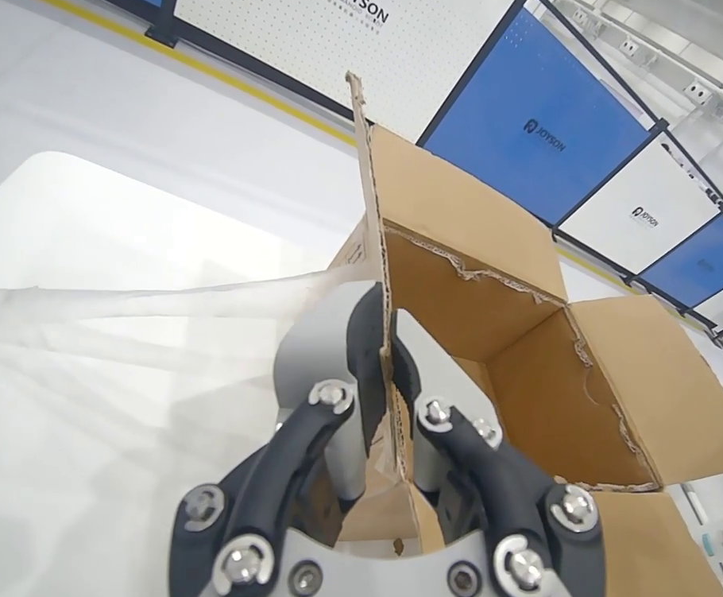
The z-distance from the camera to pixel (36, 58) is 143.0 cm.
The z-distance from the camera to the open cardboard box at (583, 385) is 41.6 cm.
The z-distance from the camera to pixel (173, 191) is 136.7 cm.
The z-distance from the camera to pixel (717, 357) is 368.7 cm.
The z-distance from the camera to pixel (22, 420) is 26.6 cm.
